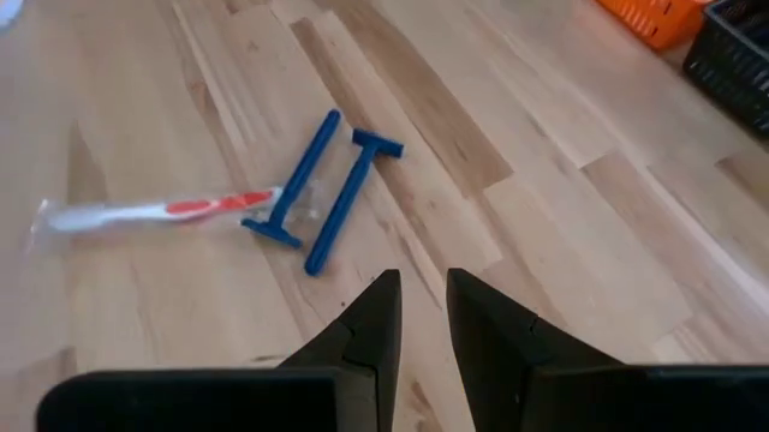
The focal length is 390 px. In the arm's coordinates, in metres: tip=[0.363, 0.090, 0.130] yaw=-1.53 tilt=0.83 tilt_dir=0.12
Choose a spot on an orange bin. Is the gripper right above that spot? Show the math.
Orange bin: at (663, 22)
Where the gripper would land: (430, 349)
Offset right in the image ≈ 0.198 m
Offset up in the image ≈ 0.249 m
Image right, in the arm's axes = (cos(yaw), sin(yaw)) = (cos(-1.53), sin(-1.53)) = (0.041, -0.999)
Image up, in the arm's axes = (-sin(yaw), cos(yaw)) = (0.999, 0.041)
Move = offset right · image right + offset up · image up = 0.198 · (0.041, -0.999) + 0.249 · (0.999, 0.041) = (0.257, -0.188) m
Target = tip + move = (0.363, 0.090) + (0.257, -0.188) = (0.620, -0.098) m
Length of the move = √(0.257² + (-0.188)²) = 0.318 m
Lined up (within 0.02 m)? 0.318 ≥ 0.02, so no
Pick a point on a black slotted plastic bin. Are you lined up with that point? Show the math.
Black slotted plastic bin: at (727, 59)
Where the gripper would land: (430, 349)
Offset right in the image ≈ 0.226 m
Offset up in the image ≈ 0.200 m
Image right, in the arm's axes = (cos(yaw), sin(yaw)) = (cos(-1.53), sin(-1.53)) = (0.041, -0.999)
Image up, in the arm's axes = (-sin(yaw), cos(yaw)) = (0.999, 0.041)
Move = offset right · image right + offset up · image up = 0.226 · (0.041, -0.999) + 0.200 · (0.999, 0.041) = (0.209, -0.218) m
Target = tip + move = (0.363, 0.090) + (0.209, -0.218) = (0.572, -0.128) m
Length of the move = √(0.209² + (-0.218)²) = 0.302 m
Lined up (within 0.02 m)? 0.302 ≥ 0.02, so no
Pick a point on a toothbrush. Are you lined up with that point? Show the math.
Toothbrush: at (78, 220)
Where the gripper would land: (430, 349)
Offset right in the image ≈ -0.238 m
Offset up in the image ≈ 0.082 m
Image right, in the arm's axes = (cos(yaw), sin(yaw)) = (cos(-1.53), sin(-1.53)) = (0.041, -0.999)
Image up, in the arm's axes = (-sin(yaw), cos(yaw)) = (0.999, 0.041)
Move = offset right · image right + offset up · image up = -0.238 · (0.041, -0.999) + 0.082 · (0.999, 0.041) = (0.072, 0.241) m
Target = tip + move = (0.363, 0.090) + (0.072, 0.241) = (0.435, 0.331) m
Length of the move = √(0.072² + 0.241²) = 0.252 m
Lined up (within 0.02 m)? 0.252 ≥ 0.02, so no
